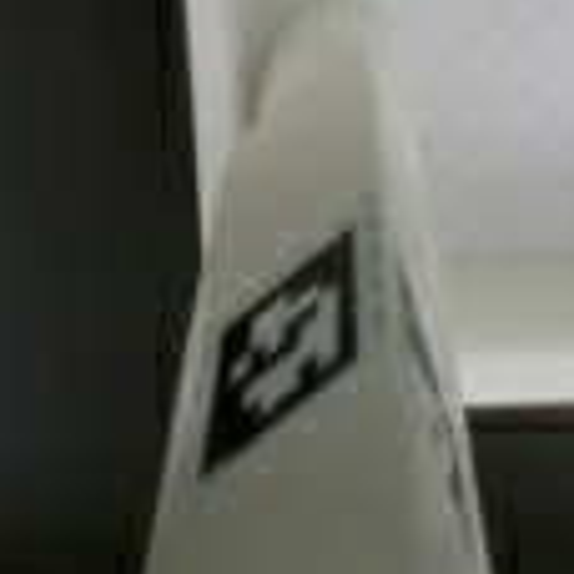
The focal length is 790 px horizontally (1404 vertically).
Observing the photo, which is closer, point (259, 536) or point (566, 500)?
point (259, 536)

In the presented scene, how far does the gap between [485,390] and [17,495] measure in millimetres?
118

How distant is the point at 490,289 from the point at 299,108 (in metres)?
0.06

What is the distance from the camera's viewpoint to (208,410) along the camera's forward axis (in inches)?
3.86

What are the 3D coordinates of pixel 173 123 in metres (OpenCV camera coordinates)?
(-0.025, -0.021, 0.179)

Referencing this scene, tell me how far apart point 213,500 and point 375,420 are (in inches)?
0.72

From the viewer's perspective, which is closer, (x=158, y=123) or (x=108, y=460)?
(x=158, y=123)

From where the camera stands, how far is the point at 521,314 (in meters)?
0.17

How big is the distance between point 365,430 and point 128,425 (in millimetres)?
130

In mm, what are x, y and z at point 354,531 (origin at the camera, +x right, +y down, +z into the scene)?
(6, 12, 71)

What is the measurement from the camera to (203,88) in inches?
5.79

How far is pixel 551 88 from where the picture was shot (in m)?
0.17

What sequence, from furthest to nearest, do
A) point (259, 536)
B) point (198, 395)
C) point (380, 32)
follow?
1. point (380, 32)
2. point (198, 395)
3. point (259, 536)

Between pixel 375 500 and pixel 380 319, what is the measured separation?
0.062ft

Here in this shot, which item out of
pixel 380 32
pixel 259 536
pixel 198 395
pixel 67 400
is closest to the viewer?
pixel 259 536

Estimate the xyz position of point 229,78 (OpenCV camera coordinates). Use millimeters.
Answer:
(-11, -22, 150)

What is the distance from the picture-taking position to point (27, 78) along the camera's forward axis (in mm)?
178

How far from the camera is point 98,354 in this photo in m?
0.20

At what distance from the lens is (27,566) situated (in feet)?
0.69

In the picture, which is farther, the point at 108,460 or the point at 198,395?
the point at 108,460

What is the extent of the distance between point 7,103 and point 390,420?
128mm

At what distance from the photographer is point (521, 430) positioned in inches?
7.66

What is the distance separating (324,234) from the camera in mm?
107
